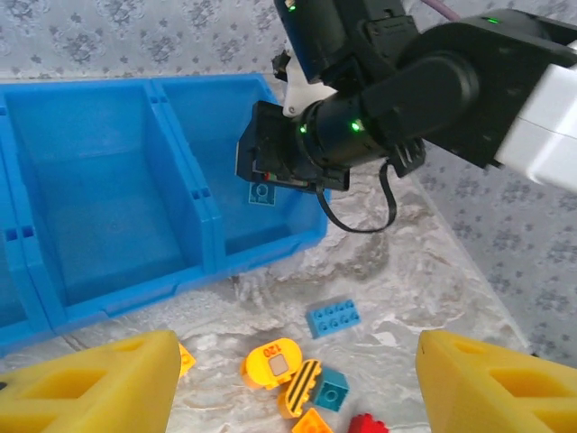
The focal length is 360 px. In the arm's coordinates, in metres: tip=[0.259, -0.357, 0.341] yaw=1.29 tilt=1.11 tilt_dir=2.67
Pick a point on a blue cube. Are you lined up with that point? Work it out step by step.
Blue cube: at (329, 392)
Going straight down, the gripper lands: below the image
Error right in the image ~ 0.154 m
Error up in the image ~ 0.046 m
Image right, in the arm's axes = (cos(yaw), sin(yaw)) = (cos(1.29), sin(1.29)) = (0.277, 0.961)
Image up, in the arm's axes = (-sin(yaw), cos(yaw)) = (-0.961, 0.277)
Move = error right * image right + error up * image up = 0.154 * (0.277, 0.961) + 0.046 * (-0.961, 0.277) = (-0.002, 0.161) m
New position = tip + move = (0.259, -0.357) + (-0.002, 0.161) = (0.257, -0.196) m
Length of the move = sqrt((-0.002)**2 + 0.161**2) = 0.161 m
Lined up (within 0.02 m)? 0.161 >= 0.02, so no
